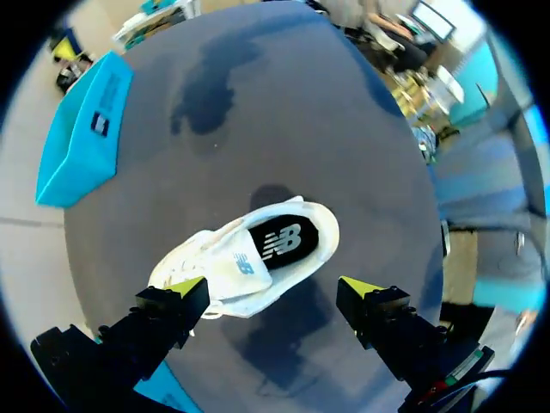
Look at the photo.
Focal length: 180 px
Would the table @ x=259, y=104 be more than 43 centimeters from the camera in this shot?
Answer:
No
Let me check the distance from the table @ x=259, y=104 to the tongue @ x=234, y=266. I need it in centimeters.
Answer:
About 27.2 centimeters
The spot at x=410, y=98 is further than the spot at x=284, y=343 by how much? I need it in centimeters.
Answer:
About 85.7 centimeters
Distance from the spot at x=359, y=223 to the spot at x=223, y=116? I need it in centimeters.
Answer:
About 29.5 centimeters
